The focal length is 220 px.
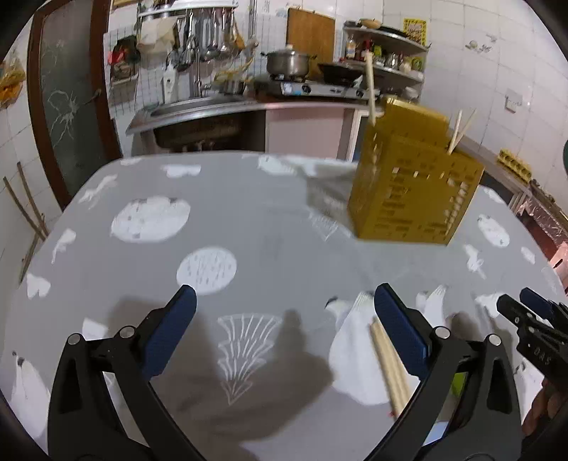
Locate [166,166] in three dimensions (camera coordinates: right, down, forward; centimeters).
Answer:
(-21.9, -11.0, 35.6)

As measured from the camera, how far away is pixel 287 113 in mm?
987

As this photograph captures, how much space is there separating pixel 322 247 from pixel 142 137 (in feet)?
2.75

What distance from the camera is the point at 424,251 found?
243 mm

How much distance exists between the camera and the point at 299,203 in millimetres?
295

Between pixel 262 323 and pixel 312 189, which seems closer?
pixel 262 323

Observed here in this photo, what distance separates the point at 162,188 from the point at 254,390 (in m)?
0.30

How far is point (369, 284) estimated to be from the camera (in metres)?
0.21

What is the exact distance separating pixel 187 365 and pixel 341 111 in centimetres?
136.8

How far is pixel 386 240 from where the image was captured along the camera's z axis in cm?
25.4

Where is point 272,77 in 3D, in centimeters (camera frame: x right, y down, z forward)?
(-6.8, -84.6, 104.0)

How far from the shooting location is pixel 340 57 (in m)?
1.39

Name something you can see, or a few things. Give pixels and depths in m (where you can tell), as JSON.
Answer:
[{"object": "grey patterned tablecloth", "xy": [265, 227], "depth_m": 0.258}, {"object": "brown-framed frosted glass door", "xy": [66, 88]}, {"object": "steel sink", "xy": [191, 104], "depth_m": 0.925}, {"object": "gas stove", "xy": [313, 86], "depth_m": 0.986}]

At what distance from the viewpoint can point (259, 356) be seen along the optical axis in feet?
0.48

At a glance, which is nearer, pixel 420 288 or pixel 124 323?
pixel 124 323

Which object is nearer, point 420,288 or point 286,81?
point 420,288

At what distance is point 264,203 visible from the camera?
0.29 metres

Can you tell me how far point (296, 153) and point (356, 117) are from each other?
1.462 ft
